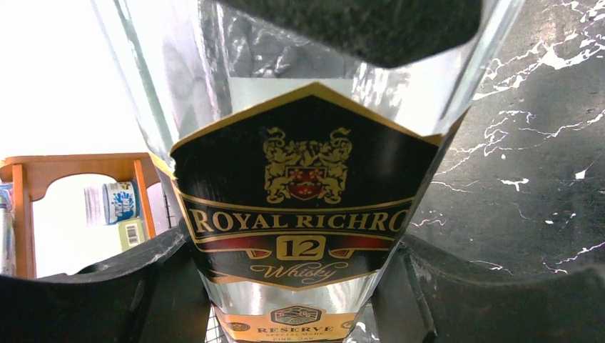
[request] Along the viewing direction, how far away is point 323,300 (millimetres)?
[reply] 95 mm.
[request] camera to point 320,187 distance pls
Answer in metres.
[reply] 0.064 m.
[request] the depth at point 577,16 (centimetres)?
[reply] 18.2 cm.
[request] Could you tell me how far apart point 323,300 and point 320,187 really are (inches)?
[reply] 1.9 in.
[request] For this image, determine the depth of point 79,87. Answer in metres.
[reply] 0.561 m.
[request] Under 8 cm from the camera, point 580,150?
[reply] No.
